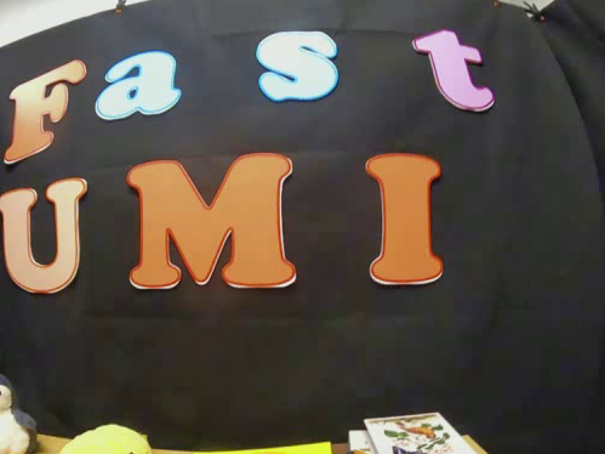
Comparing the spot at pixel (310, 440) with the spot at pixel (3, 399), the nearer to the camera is the spot at pixel (3, 399).
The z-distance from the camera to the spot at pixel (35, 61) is 92.4 centimetres.
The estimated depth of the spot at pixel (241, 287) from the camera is 79.4 centimetres.
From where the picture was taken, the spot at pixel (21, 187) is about 85.5 centimetres away.
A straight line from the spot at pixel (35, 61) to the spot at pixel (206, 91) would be 62.5 centimetres long.
